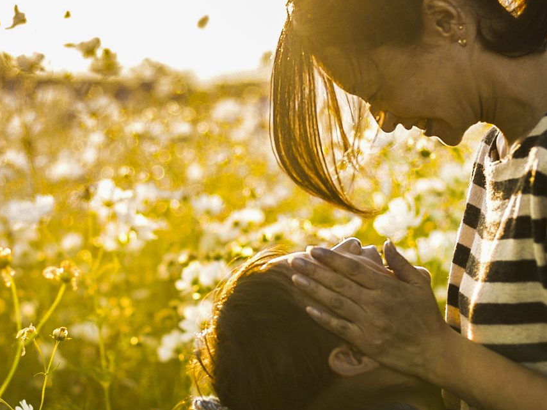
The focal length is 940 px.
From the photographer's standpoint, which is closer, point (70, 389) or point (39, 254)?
point (70, 389)

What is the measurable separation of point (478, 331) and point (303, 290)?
0.22 meters

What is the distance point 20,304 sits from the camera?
2.66 metres

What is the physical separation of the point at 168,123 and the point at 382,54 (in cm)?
269

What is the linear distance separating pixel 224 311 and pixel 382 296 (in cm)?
28

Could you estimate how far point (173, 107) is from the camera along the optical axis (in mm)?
4143

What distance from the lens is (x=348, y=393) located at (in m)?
1.26

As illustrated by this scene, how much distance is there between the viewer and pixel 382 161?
277 centimetres

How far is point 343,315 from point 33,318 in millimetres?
1611

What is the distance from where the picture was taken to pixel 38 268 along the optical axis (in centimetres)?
309

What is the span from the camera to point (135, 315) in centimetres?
277

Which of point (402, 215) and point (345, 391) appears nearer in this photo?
point (345, 391)

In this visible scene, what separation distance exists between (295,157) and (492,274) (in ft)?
1.16

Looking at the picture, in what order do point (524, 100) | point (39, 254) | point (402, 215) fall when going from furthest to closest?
1. point (39, 254)
2. point (402, 215)
3. point (524, 100)

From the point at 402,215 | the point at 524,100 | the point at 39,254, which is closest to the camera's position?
the point at 524,100

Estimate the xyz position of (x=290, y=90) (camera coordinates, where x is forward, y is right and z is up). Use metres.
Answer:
(1.28, 0.02, 0.16)

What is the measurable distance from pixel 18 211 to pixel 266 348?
4.42ft

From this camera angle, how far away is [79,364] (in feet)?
8.08

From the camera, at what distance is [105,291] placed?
2.79 meters

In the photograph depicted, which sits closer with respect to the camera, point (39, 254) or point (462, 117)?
point (462, 117)

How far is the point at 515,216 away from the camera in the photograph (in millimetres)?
1083

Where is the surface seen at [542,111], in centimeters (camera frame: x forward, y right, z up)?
(112, 32, 11)

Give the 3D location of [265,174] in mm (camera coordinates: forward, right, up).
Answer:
(4688, -44, 149)
